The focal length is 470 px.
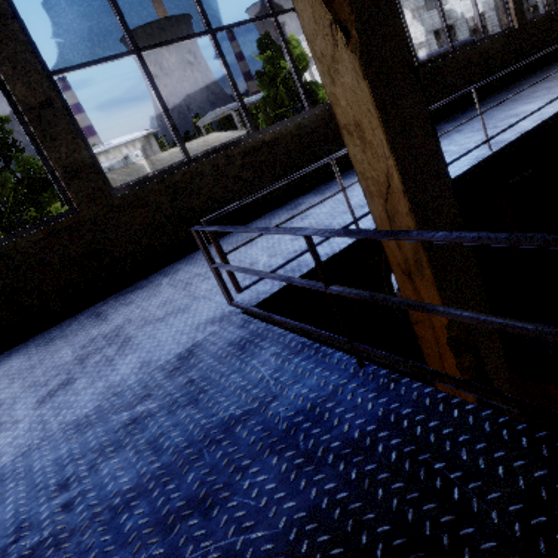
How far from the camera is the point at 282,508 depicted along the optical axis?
1591mm

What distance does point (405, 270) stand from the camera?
3.61 meters

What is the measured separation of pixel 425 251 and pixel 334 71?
140 cm

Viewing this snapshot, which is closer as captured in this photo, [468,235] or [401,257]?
[468,235]

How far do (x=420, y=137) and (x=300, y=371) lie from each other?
6.22ft

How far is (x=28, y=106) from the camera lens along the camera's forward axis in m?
4.80

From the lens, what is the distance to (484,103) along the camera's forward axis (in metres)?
7.37

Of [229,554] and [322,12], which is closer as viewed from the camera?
[229,554]

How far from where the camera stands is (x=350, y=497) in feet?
4.90

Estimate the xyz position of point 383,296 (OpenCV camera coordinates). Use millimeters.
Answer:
(382, 57, 1669)

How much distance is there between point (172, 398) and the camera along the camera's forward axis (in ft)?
8.57

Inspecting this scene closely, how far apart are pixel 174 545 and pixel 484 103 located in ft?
25.7

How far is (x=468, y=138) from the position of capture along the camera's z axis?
5.38m

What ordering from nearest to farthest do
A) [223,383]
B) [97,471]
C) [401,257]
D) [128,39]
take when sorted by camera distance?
[97,471] < [223,383] < [401,257] < [128,39]

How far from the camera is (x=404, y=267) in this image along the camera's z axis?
361 centimetres

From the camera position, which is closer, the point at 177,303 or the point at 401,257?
the point at 401,257

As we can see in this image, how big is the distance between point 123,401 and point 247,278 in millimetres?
1436

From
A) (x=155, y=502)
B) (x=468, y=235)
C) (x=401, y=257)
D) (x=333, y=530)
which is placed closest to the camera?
(x=468, y=235)

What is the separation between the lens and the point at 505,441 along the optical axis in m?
1.40

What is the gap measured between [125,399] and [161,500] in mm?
1032

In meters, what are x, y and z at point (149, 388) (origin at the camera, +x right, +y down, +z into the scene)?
(-0.70, 0.59, 2.85)

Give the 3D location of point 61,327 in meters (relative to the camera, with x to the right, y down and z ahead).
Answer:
(-2.04, 0.44, 4.99)

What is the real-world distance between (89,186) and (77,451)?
329cm
